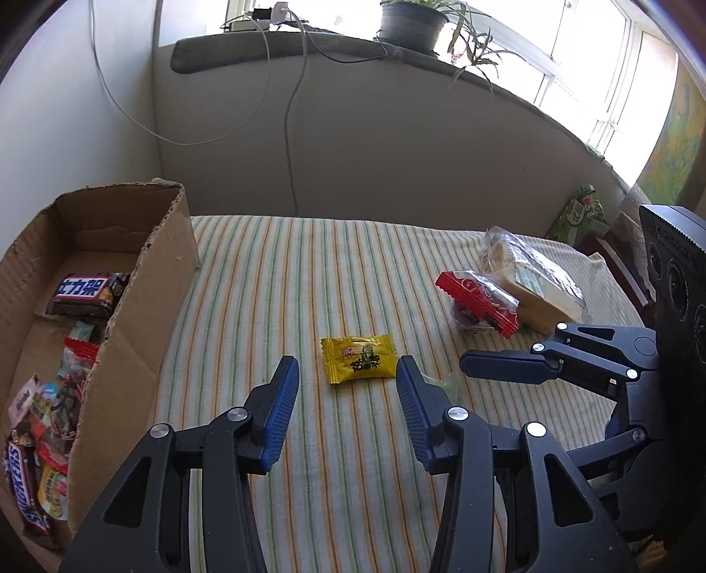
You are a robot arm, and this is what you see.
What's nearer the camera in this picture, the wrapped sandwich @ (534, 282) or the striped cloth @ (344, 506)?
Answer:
In the comparison between the wrapped sandwich @ (534, 282) and the striped cloth @ (344, 506), the closer to the camera is the striped cloth.
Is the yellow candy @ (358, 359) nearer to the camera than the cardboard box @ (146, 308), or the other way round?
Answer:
Looking at the cardboard box @ (146, 308) and the yellow candy @ (358, 359), what sits nearer the lens is the cardboard box.
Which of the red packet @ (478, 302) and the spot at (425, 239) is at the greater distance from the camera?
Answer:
Looking at the red packet @ (478, 302) and the spot at (425, 239), the one further back is the spot at (425, 239).
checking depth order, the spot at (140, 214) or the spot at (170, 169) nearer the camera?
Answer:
Comparing the spot at (140, 214) and the spot at (170, 169), the smaller distance from the camera belongs to the spot at (140, 214).
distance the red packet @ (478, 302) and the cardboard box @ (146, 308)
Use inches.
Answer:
The red packet @ (478, 302) and the cardboard box @ (146, 308) sit about 7.0 inches from each other.
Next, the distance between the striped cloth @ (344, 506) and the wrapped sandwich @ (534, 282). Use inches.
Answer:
The vector from the striped cloth @ (344, 506) to the wrapped sandwich @ (534, 282) has a length of 8.3 inches.
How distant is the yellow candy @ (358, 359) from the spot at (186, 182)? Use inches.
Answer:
The Euclidean distance from the spot at (186, 182) to the yellow candy @ (358, 359) measures 23.0 inches.
